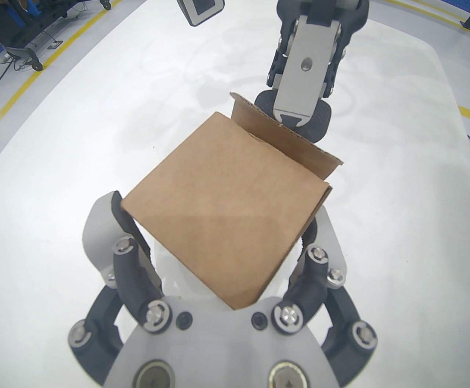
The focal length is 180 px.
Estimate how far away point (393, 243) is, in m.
0.162
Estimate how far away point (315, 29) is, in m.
0.080
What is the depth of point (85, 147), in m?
0.197
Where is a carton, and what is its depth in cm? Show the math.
Pixel: (227, 206)
Opposite edges: (174, 150), (287, 253)
Apparent size = √((287 − 174)² + (253 − 150)²) = 153 px
Actual size ≈ 8.5 cm
Depth = focal length × actual size / apparent size = 180 × 8.5 / 153 = 10.0 cm
